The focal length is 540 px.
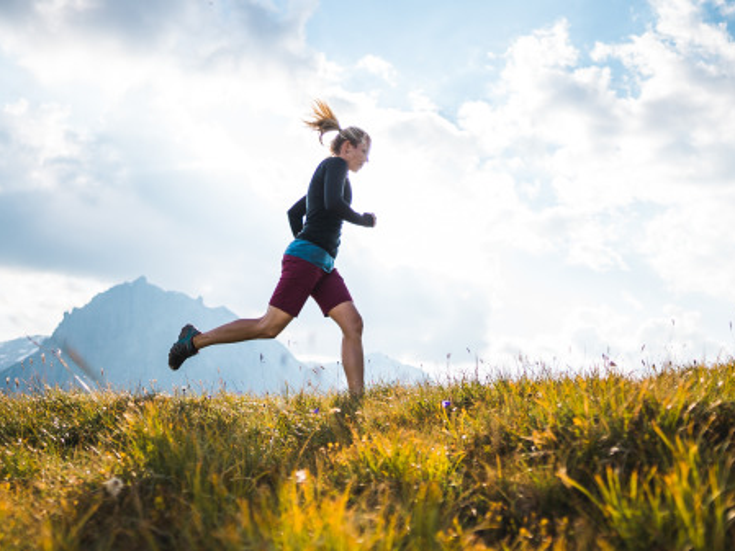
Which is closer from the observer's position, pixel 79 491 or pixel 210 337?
pixel 79 491

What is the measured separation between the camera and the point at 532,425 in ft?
10.4

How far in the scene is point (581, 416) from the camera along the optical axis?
295 cm

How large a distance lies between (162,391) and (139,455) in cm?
285

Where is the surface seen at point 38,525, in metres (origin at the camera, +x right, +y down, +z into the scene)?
(-1.47, 1.12, 2.40)

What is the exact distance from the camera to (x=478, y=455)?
311 cm

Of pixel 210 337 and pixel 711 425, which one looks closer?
pixel 711 425

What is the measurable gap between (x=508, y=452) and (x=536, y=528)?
2.20 feet

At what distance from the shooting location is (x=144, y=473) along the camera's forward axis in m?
2.92

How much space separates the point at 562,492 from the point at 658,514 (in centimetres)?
55

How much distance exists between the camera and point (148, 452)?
10.3 ft

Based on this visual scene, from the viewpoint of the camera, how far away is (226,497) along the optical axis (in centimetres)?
268

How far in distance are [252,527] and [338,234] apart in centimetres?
393

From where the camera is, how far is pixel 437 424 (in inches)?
161

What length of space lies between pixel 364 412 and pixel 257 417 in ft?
3.04

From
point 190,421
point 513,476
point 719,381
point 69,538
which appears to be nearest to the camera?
point 69,538

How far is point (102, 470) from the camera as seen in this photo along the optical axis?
303 centimetres

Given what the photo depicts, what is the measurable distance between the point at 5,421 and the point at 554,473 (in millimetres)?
4622

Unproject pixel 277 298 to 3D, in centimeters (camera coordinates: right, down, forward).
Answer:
(-92, 23, 548)

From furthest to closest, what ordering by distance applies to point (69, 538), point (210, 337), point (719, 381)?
point (210, 337), point (719, 381), point (69, 538)

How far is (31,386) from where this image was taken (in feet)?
19.4

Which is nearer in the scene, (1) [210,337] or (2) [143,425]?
(2) [143,425]

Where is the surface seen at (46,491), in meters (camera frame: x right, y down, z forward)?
(-1.74, 1.17, 2.93)
